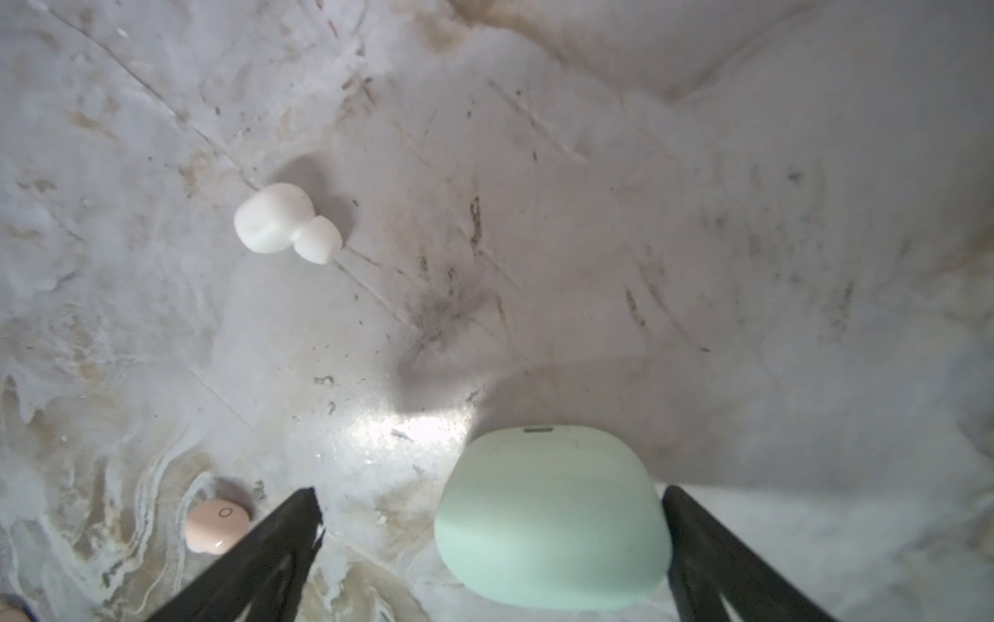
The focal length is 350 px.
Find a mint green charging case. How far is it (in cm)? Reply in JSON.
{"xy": [505, 523], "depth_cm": 8.1}
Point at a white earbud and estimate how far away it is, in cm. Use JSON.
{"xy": [277, 221], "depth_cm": 9.2}
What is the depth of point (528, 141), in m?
0.087
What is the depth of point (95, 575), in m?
0.171
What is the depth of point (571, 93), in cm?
8.3
